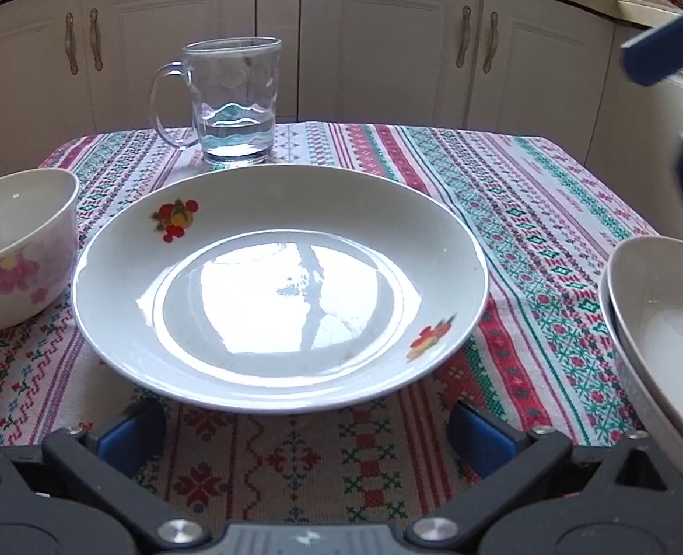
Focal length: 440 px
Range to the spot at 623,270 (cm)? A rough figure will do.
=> The distance from the camera to the spot at 623,270 comes out to 18 cm.
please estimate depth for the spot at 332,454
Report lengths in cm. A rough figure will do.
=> The distance between the lens and the spot at 332,454 is 14 cm.
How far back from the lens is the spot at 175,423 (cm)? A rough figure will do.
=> In this image, the depth of the spot at 175,423 is roughly 14 cm.
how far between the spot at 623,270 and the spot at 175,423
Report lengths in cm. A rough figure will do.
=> The spot at 623,270 and the spot at 175,423 are 21 cm apart.
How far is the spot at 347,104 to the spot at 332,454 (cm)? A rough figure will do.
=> From the spot at 347,104 to the spot at 332,454 it is 86 cm.
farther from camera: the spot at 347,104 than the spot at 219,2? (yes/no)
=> Yes
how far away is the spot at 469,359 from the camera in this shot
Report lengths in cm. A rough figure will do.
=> Measured from the camera, the spot at 469,359 is 18 cm away.
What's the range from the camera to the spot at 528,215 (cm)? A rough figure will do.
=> From where the picture was taken, the spot at 528,215 is about 30 cm away.
